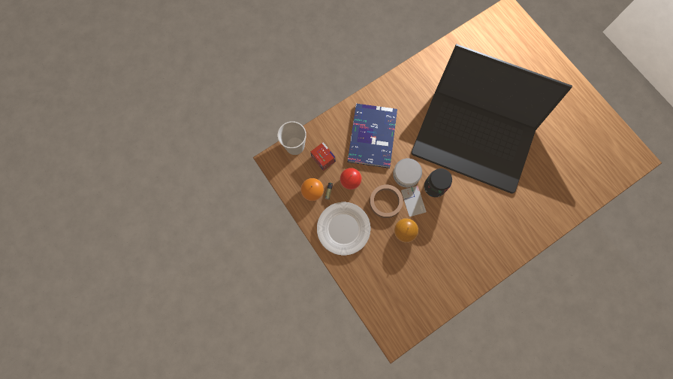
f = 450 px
* **depth to pixel (374, 155):** 4.6 feet.
* **depth to the cup at (292, 137):** 4.6 feet.
* **depth to the laptop at (486, 117):** 4.7 feet.
